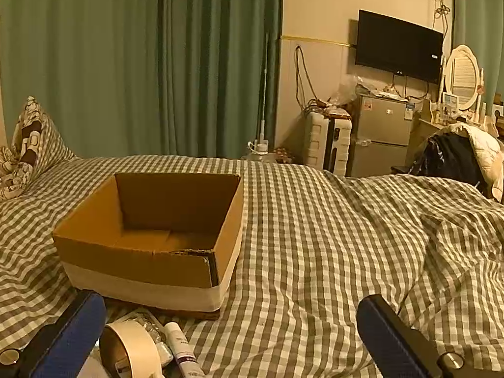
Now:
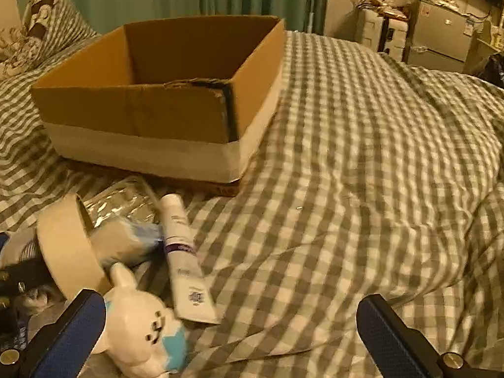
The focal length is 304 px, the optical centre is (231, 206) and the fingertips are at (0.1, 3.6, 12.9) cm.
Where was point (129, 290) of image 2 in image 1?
out of view
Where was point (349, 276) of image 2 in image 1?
[302, 364]
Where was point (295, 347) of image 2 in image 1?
out of view
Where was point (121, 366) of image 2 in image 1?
out of view
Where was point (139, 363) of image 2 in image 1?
out of view
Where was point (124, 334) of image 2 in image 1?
out of view
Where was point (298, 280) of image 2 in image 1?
[268, 371]
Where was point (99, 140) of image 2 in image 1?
[112, 282]
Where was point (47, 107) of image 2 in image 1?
[65, 252]
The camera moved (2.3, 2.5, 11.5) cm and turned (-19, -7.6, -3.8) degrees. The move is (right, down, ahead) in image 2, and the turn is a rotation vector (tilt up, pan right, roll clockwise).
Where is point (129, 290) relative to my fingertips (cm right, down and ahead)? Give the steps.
Match in image 1: out of view, so can't triangulate
Depth by eye ≈ 14.9 cm
Right of the camera ≈ -5.4 cm
Down from the camera ≈ 4.4 cm
Offset = (right, down, depth) - fingertips = (-5.4, 4.4, 14.9) - (0.1, 3.6, 12.9) = (-5.5, 0.8, 2.0) cm
Would closing now pinch that exact spot? no
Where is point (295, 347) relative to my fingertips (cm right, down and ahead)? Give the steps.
Match in image 1: out of view, so can't triangulate
Depth by eye ≈ 16.2 cm
Right of the camera ≈ 3.7 cm
Down from the camera ≈ 8.3 cm
Offset = (right, down, depth) - fingertips = (3.7, 8.3, 16.2) - (0.1, 3.6, 12.9) = (3.6, 4.7, 3.3) cm
Would closing now pinch that exact spot? no
